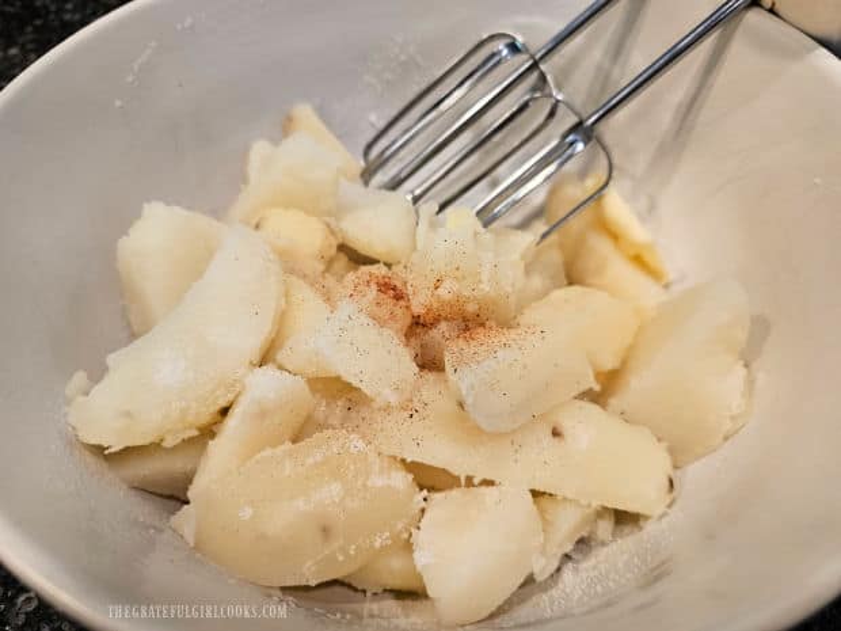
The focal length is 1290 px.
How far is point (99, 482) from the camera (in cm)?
32.9
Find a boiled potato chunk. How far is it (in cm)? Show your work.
Position in the image: (522, 452)
Opposite edges: (324, 414), (669, 476)
Size in pixels = √((669 − 324)² + (476 − 414)²) = 351 px
Physical size ≈ 9.0 cm
Distance from the camera = focal length × physical size / size in pixels = 1290 × 9.0 / 351 = 33.1 cm
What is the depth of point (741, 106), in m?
0.381
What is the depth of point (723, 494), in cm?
33.4
